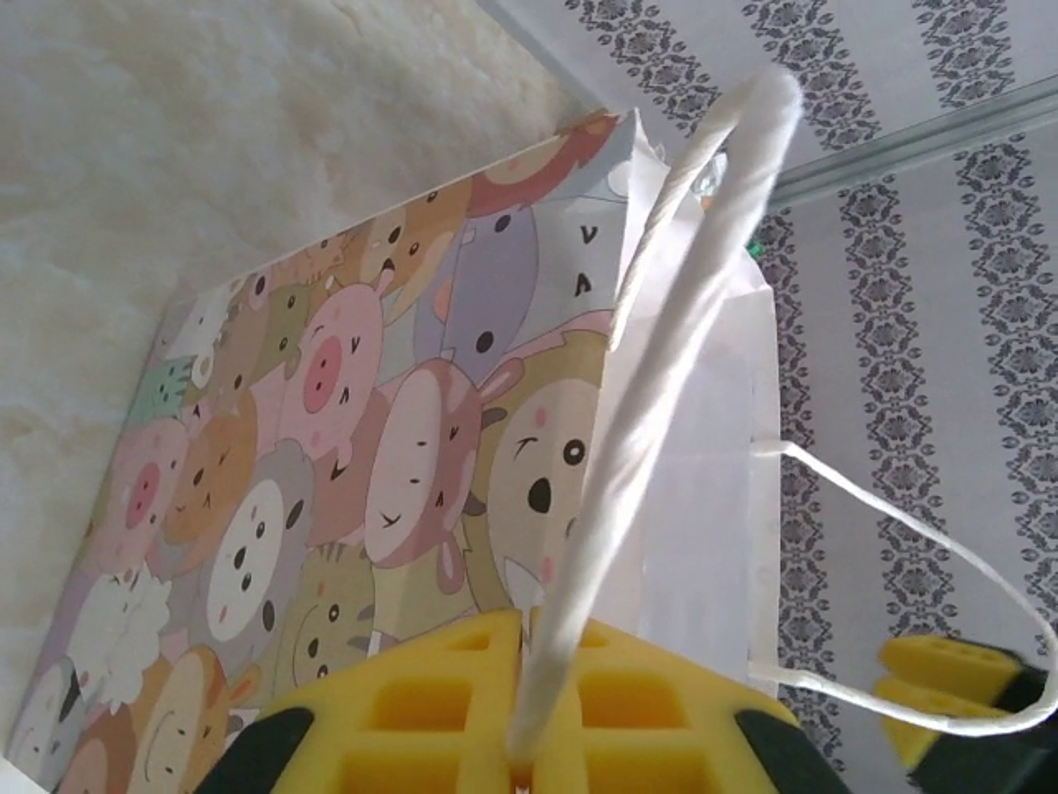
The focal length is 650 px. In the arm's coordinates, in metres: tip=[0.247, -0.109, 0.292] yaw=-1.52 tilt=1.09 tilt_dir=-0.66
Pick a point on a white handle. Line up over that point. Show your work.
White handle: pixel (982, 727)
Spot straight below the gripper: left of the picture
Offset right in the picture: about 0.293 m
Offset up in the picture: about -0.051 m
Picture right, in the arm's axes = (cos(yaw), sin(yaw)) = (cos(-1.52), sin(-1.52)) = (0.051, -0.999)
Picture up, in the arm's axes = (-sin(yaw), cos(yaw)) = (0.999, 0.051)
Move = offset right * picture right + offset up * picture up = 0.293 * (0.051, -0.999) + (-0.051) * (0.999, 0.051) = (-0.036, -0.295) m
Goal = tip + move = (0.247, -0.109) + (-0.036, -0.295) = (0.211, -0.404) m
Distance to move = sqrt((-0.036)^2 + (-0.295)^2) = 0.297 m
Already lined up (within 0.02 m)? 0.297 >= 0.02, so no
